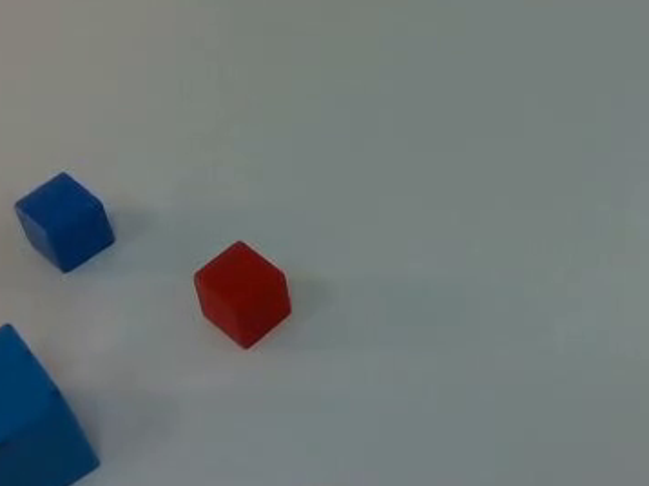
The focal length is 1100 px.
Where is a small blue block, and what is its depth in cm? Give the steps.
Position in the image: (64, 220)
Opposite edges: (41, 185), (89, 258)
Span in the image = √((89 − 41)² + (258 − 185)²) = 87 px
True span ≈ 3.9 cm
Distance = focal length × true span ÷ span in the image = 1100 × 3.9 ÷ 87 = 49.3 cm
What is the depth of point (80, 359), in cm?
48.5
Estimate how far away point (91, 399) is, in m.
0.471
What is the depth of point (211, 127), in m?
0.576
